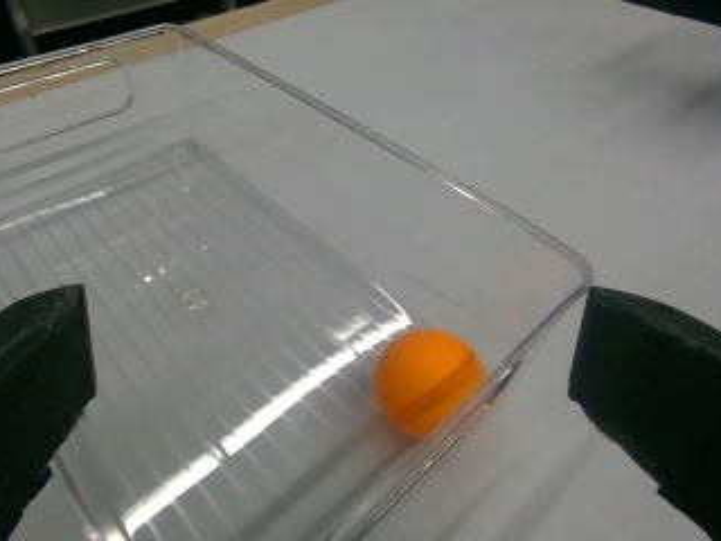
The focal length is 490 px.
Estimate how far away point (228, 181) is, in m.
0.313
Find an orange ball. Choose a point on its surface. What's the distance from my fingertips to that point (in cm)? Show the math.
Where the fingertips would meet: pixel (330, 303), depth ≈ 11.4 cm
Orange ball: pixel (429, 373), depth ≈ 17.1 cm
Forward = object depth − fingertip depth = 17.1 − 11.4 = 5.7 cm
Right of the fingertips ≈ 4.0 cm
Down from the fingertips ≈ 2.8 cm
Total distance = √(forward² + right² + down²) = √(5.7² + 4.0² + 2.8²) = 7.5 cm
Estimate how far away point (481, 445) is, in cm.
20.0
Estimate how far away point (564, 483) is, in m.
0.191
